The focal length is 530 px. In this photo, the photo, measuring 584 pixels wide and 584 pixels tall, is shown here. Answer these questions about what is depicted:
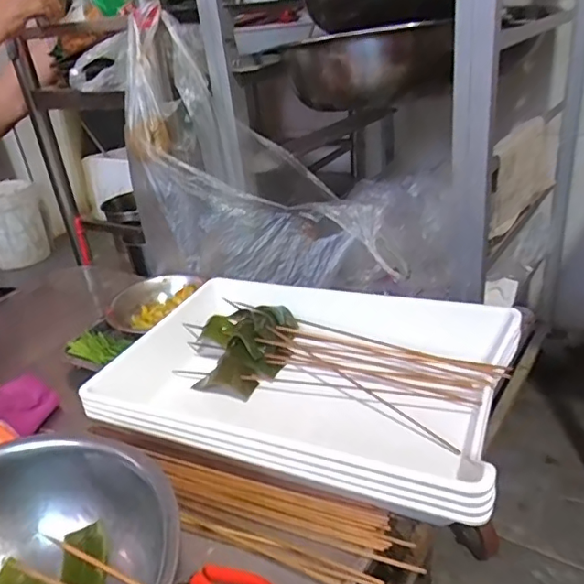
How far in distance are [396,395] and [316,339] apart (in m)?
0.125

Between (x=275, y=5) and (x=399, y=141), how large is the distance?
1.432 ft

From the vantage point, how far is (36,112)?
103.2 cm

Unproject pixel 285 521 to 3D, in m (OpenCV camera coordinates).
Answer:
(-0.006, 0.202, 0.466)

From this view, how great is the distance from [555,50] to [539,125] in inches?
8.13

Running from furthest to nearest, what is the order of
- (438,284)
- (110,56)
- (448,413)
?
(438,284)
(110,56)
(448,413)

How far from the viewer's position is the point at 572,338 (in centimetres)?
137.1

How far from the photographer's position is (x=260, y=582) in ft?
1.358

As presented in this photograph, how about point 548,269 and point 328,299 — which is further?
point 548,269

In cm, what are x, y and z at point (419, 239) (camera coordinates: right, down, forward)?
(23.3, -9.6, 96.2)

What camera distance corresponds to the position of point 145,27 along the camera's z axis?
80.3 centimetres

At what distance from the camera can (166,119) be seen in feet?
2.818

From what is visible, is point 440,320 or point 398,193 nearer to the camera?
point 440,320

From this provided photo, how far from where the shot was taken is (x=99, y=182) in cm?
261.2

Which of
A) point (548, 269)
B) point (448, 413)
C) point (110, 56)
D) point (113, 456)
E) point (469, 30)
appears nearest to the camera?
point (113, 456)

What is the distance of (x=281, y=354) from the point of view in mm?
614

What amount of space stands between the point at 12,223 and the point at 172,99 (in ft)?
5.755

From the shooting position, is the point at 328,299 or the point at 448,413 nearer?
the point at 448,413

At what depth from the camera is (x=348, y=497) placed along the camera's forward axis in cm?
46.6

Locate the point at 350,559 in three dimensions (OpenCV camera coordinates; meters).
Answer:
(0.047, 0.218, 0.430)

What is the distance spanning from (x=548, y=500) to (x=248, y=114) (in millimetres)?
1284

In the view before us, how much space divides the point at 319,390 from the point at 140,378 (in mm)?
209

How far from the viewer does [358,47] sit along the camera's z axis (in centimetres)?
74.1
